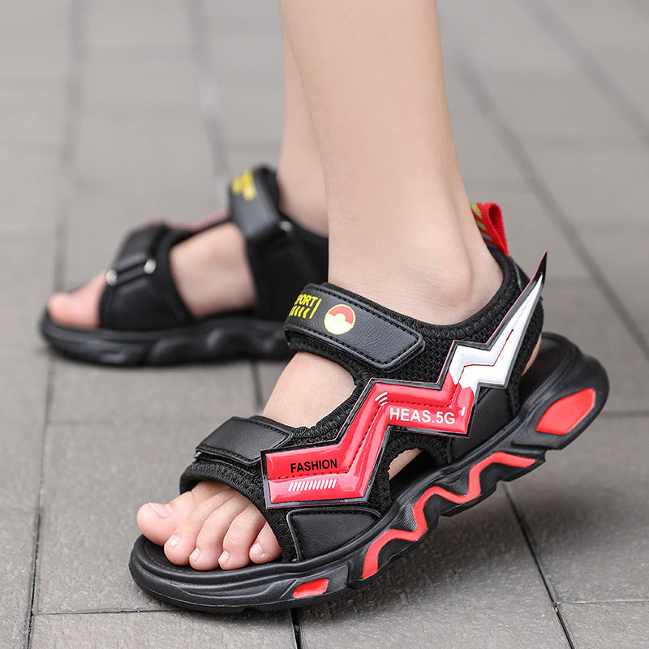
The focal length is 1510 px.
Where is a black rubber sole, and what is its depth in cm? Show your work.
Position in the image: (405, 506)
Edges: (181, 607), (606, 389)
Apparent size = √((606 - 181)² + (607 - 389)²) = 478 px
Actual size ≈ 20.5 cm
Depth = focal length · actual size / apparent size = 1510 · 20.5 / 478 = 64.8 cm
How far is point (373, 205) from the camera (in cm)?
64.5
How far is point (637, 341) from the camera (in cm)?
85.0
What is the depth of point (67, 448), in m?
0.742
